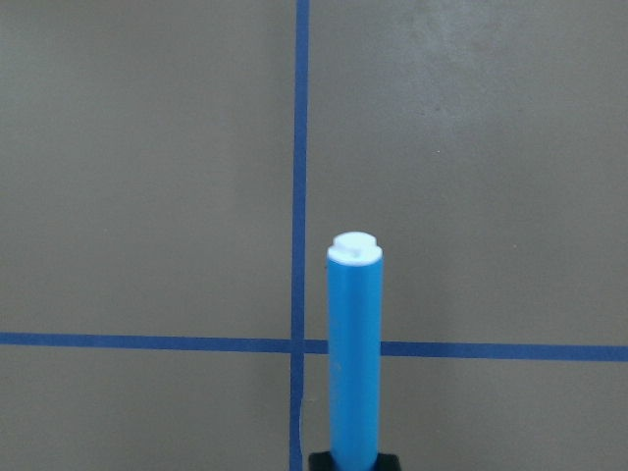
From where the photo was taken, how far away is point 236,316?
1.117ft

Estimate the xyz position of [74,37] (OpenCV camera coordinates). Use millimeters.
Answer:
(-207, -169, 388)

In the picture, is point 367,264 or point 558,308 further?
point 558,308

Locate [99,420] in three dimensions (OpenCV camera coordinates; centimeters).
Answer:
(-16.9, 14.7, 35.5)

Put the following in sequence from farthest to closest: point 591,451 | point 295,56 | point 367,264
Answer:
point 295,56 → point 591,451 → point 367,264

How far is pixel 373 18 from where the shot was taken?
1.114ft

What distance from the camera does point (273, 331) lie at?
0.34 m

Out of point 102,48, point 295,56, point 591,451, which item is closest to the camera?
point 591,451

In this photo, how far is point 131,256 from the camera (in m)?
0.36

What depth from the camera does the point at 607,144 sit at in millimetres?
302

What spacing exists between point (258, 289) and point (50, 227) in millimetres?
188

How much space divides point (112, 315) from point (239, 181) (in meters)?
0.15

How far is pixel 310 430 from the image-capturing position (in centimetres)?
32.4

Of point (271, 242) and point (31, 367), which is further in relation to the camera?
point (31, 367)

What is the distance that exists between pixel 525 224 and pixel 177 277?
0.26 metres

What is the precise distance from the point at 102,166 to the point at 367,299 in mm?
312

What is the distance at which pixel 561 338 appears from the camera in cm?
29.8

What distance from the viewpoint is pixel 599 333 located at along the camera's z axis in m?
0.29

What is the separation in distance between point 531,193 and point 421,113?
9.4cm

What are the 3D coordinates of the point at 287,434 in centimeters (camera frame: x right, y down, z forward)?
(-1.9, 14.4, 32.6)

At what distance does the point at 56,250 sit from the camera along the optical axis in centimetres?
37.4

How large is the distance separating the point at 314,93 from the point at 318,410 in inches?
9.20

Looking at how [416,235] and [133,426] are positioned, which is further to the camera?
[133,426]
